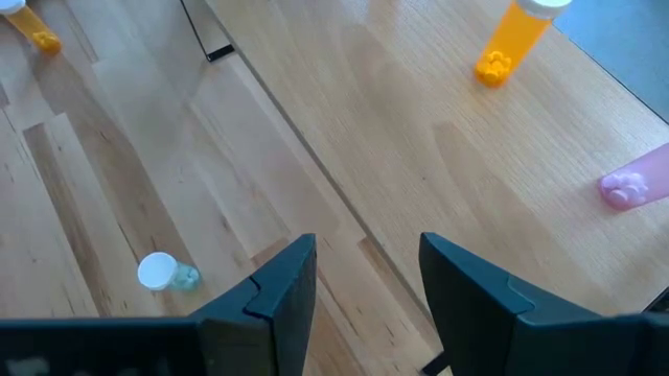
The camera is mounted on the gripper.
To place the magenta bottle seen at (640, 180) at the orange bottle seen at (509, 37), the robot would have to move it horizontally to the left in the image.
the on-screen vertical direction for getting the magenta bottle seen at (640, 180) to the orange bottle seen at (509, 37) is up
